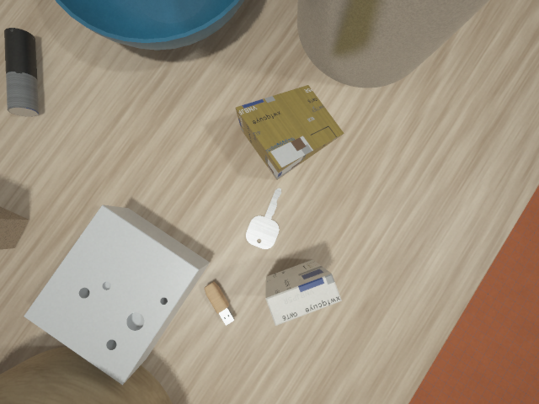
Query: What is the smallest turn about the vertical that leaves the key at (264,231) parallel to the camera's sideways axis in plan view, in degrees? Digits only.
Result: 68
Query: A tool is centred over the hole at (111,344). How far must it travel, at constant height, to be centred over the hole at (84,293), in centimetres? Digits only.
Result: 4.2
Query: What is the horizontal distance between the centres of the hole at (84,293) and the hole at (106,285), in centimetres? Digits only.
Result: 1.7
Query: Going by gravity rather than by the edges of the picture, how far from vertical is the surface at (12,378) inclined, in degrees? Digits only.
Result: 0
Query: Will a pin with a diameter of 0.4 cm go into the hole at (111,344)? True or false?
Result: True
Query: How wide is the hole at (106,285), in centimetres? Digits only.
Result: 0.6
